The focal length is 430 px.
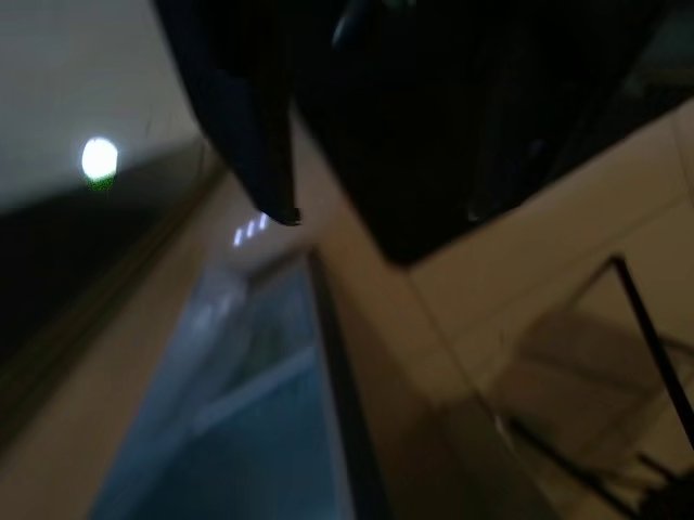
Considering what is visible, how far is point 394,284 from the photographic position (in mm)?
841

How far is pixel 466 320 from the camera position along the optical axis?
880 mm

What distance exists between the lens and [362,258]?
82.3 centimetres

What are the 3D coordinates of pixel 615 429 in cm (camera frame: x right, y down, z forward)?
(65.0, 39.4, 103.3)

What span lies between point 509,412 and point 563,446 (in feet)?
0.644

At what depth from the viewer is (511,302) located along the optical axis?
0.885 metres

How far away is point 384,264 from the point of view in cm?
83.0

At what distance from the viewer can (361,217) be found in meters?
0.808

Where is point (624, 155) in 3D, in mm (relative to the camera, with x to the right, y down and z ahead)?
(553, -224, 851)

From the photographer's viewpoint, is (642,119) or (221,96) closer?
(221,96)

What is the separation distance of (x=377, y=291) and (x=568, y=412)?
1.827 ft

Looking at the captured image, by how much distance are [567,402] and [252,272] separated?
76.6cm

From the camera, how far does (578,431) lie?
3.311 feet

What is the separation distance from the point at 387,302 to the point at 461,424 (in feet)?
1.090

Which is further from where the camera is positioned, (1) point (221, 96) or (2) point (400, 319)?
(2) point (400, 319)

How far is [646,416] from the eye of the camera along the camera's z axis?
3.409ft

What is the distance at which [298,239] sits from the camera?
0.803m

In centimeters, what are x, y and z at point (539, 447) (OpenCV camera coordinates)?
(45.3, 42.7, 100.7)

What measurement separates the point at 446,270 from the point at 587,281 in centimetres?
31.6

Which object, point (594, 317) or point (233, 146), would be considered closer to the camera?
point (233, 146)

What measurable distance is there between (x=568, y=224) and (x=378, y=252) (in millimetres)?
393
